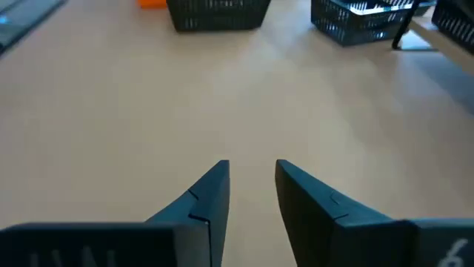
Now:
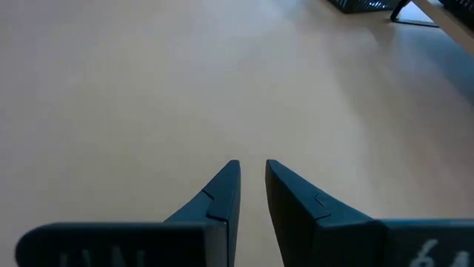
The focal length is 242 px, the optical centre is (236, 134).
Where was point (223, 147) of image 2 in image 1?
hidden
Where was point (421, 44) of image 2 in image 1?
[426, 69]
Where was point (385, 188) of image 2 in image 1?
hidden
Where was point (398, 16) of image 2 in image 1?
[399, 45]
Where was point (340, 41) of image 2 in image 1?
[340, 73]
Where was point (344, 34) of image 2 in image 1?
[343, 65]
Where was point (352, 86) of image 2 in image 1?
[353, 116]
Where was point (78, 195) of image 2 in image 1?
hidden
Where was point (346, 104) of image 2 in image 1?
[347, 136]
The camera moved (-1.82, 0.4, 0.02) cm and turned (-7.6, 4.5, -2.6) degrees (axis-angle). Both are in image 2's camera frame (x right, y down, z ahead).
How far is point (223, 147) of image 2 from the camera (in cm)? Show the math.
Match in image 1: hidden, so can't triangulate
Depth: about 17.7 cm
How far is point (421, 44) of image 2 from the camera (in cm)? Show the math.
Match in image 1: (426, 69)
Lens distortion: small
Without the rotation = (426, 69) rotated by (7.6, -4.5, 2.6) degrees = (407, 46)
Disparity in x = 407 - 421 = -14 px
Pixels from centre = 407 - 236 = 171 px
Depth = (focal length * move right - pixels from centre * move ahead) / disparity = (242 * (-1.82) - 171 * 0.02) / (-14) = (-440.44 - 3.42) / (-14) = -443.86 / (-14) = 31.7 cm
